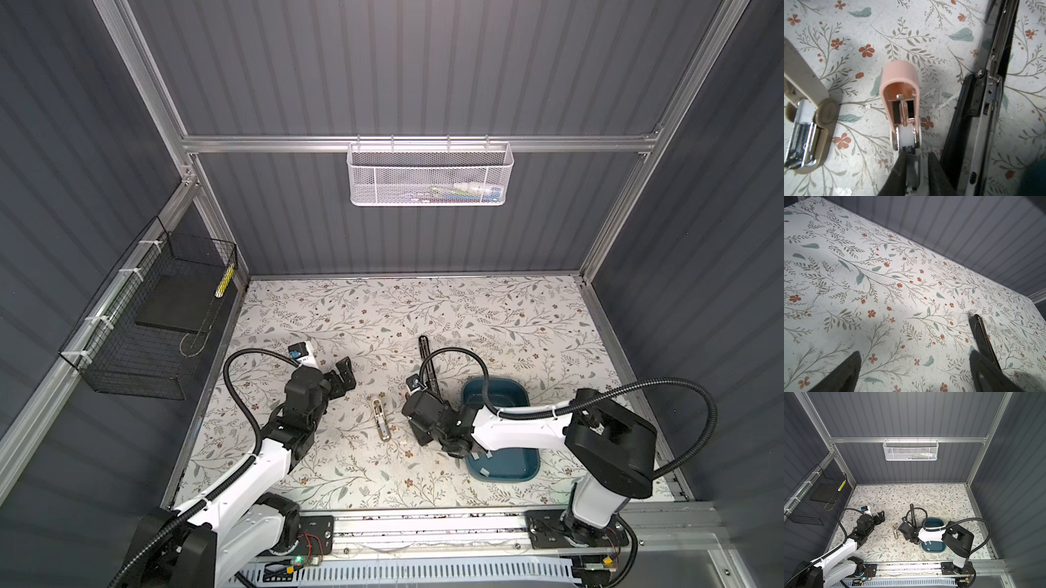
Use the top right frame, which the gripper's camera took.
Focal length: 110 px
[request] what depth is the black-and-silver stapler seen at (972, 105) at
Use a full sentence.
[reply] Seen from the camera, the black-and-silver stapler seen at (972, 105) lies at a depth of 10.9 cm.
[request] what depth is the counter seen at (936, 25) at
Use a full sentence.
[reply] Seen from the camera, the counter seen at (936, 25) lies at a depth of 14.1 cm.
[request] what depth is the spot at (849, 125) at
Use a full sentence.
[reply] Seen from the camera, the spot at (849, 125) lies at a depth of 11.8 cm.
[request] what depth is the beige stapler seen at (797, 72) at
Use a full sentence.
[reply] Seen from the camera, the beige stapler seen at (797, 72) lies at a depth of 7.4 cm.
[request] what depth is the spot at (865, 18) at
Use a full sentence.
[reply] Seen from the camera, the spot at (865, 18) lies at a depth of 13.7 cm.
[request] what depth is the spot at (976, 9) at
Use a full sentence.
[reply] Seen from the camera, the spot at (976, 9) lies at a depth of 14.8 cm.
